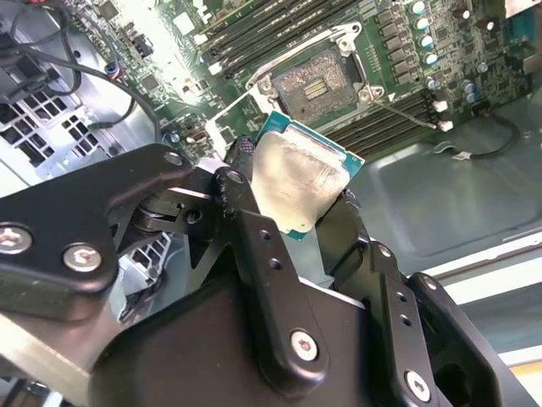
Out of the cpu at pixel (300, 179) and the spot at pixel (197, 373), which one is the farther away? The cpu at pixel (300, 179).
